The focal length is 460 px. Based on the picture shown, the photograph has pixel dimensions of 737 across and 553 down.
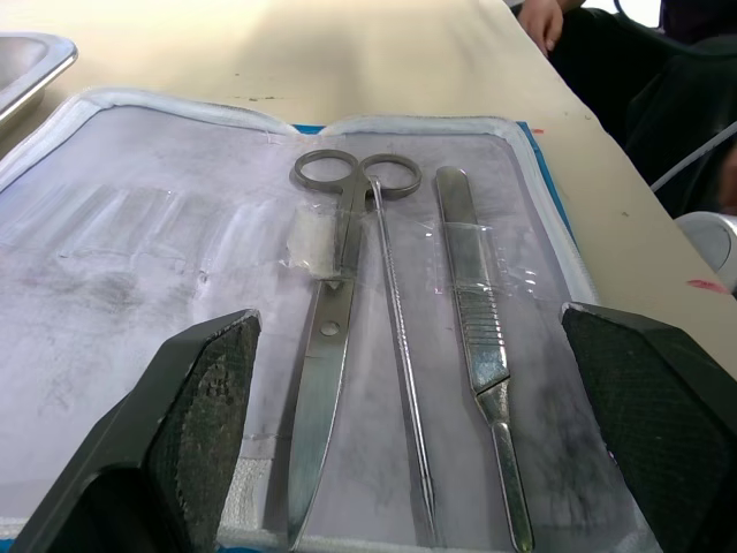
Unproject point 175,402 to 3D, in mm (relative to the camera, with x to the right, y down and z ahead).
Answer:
(-26, 17, 61)

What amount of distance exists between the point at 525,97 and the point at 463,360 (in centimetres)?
16.8

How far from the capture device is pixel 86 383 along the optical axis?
9.7cm

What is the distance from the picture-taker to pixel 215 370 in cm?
7.5

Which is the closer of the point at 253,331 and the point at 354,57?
the point at 253,331

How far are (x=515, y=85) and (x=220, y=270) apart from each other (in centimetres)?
18.5

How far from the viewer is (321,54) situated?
0.277 metres

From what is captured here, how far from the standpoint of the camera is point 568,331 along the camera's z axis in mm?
97

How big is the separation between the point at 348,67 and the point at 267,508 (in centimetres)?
24.3

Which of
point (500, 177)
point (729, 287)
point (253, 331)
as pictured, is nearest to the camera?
point (253, 331)

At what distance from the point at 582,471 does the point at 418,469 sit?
3.0 cm

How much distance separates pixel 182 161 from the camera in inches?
6.65

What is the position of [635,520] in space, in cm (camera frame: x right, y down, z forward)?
(4.5, 4.1, 7.3)

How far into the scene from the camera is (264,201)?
14.8 cm

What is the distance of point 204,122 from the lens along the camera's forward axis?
7.37 inches

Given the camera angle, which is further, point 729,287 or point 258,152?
point 258,152

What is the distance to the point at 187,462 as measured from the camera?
0.203ft

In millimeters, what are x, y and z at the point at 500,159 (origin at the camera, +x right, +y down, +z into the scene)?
(48, -42, 161)

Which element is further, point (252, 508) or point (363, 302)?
point (363, 302)

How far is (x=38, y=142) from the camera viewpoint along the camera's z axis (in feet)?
0.521

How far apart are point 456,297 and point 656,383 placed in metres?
0.051

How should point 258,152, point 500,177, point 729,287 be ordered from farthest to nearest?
point 258,152 > point 500,177 > point 729,287

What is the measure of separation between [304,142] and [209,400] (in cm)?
13.2
